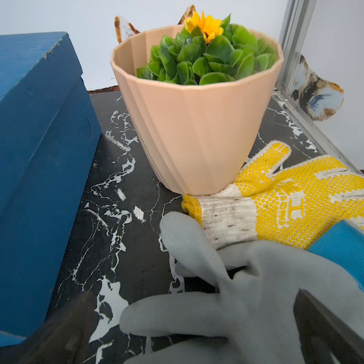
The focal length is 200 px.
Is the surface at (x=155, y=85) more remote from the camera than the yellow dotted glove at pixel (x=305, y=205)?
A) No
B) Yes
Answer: A
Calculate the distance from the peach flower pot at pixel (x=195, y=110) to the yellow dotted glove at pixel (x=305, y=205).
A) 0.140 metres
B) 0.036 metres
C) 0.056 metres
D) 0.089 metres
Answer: A
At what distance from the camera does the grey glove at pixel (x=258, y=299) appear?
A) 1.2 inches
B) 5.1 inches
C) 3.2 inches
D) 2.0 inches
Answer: B
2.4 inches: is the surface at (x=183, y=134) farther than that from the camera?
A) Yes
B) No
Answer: A
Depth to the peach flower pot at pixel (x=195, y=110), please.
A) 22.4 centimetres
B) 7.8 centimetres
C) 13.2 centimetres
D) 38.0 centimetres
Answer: C
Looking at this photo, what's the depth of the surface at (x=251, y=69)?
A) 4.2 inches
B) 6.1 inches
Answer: B
